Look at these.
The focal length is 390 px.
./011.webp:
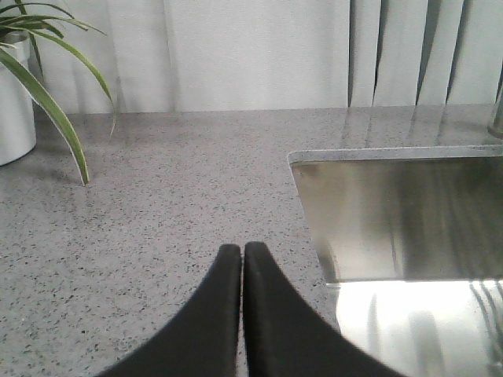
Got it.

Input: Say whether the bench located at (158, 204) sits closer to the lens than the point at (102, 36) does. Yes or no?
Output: Yes.
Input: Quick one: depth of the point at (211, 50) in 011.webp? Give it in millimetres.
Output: 624 mm.
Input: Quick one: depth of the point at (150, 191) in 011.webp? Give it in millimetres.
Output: 392 mm.
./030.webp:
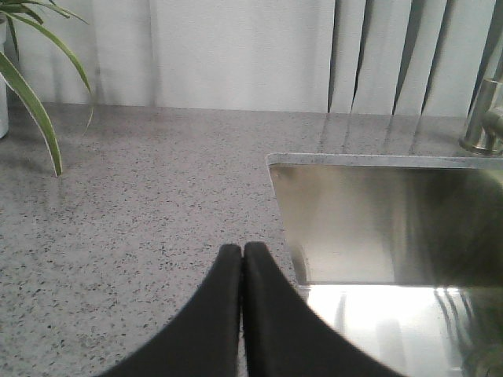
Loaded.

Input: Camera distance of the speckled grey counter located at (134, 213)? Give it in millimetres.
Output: 339 mm.
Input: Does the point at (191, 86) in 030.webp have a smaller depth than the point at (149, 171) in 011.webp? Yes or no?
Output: No.
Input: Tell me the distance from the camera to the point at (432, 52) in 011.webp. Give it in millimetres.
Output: 619 mm.
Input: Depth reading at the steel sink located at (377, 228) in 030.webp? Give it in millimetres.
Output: 537 mm.
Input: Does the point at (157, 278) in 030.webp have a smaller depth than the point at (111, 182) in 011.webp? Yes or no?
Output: Yes.
